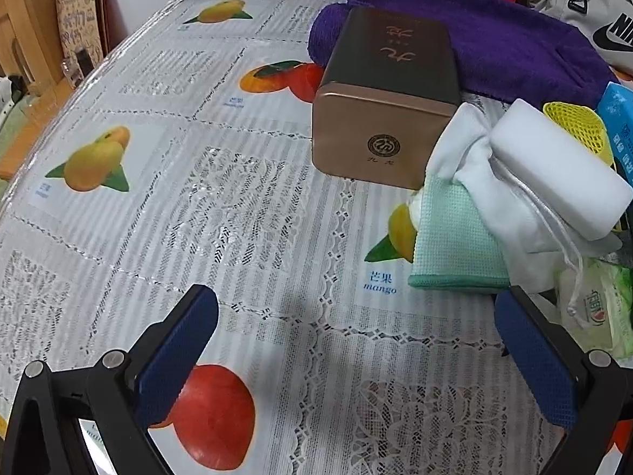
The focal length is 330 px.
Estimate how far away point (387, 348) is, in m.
0.15
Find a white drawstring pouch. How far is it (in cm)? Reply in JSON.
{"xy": [502, 207], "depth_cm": 15.3}
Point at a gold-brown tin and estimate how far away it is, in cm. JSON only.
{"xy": [390, 100], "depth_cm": 16.0}
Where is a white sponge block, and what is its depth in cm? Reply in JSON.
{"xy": [562, 180], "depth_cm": 13.8}
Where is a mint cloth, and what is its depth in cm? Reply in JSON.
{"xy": [448, 244], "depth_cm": 16.2}
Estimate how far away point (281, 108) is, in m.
0.24
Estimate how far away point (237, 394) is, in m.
0.13
